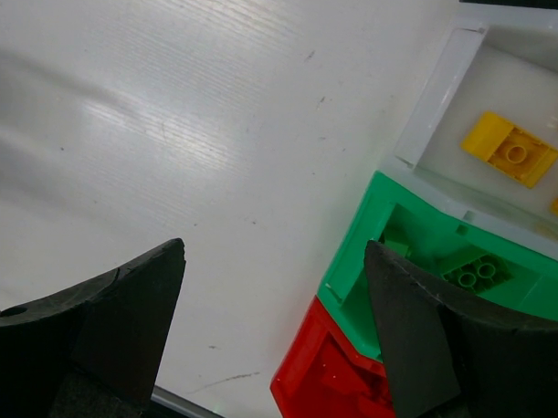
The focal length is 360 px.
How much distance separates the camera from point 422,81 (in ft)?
0.881

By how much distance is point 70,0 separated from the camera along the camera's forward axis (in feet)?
0.975

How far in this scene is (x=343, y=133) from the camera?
0.292 meters

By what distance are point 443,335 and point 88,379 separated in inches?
3.04

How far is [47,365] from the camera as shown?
0.067 metres

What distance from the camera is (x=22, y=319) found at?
6.9cm

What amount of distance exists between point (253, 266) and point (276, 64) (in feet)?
0.604

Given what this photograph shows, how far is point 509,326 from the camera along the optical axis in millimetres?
61

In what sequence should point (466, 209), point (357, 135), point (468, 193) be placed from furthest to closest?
point (357, 135)
point (468, 193)
point (466, 209)

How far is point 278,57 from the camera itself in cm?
28.2

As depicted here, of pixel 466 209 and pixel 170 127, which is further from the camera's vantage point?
pixel 170 127

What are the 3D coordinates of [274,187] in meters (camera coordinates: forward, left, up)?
(0.319, 0.004, 0.019)

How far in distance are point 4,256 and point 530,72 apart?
53.6 cm

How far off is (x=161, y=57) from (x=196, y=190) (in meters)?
0.118

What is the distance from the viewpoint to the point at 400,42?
0.860 feet

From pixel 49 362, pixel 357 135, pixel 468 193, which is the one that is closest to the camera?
pixel 49 362

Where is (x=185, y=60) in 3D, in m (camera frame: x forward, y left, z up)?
(0.296, 0.077, 0.123)

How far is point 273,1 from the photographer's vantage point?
26.9cm

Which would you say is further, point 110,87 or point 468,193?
point 110,87

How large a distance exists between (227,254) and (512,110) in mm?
268

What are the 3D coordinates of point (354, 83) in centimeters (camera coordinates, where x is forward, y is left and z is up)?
(27.8, -5.9, 9.8)

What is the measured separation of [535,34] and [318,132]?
0.507 ft

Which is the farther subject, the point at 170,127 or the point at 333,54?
the point at 170,127
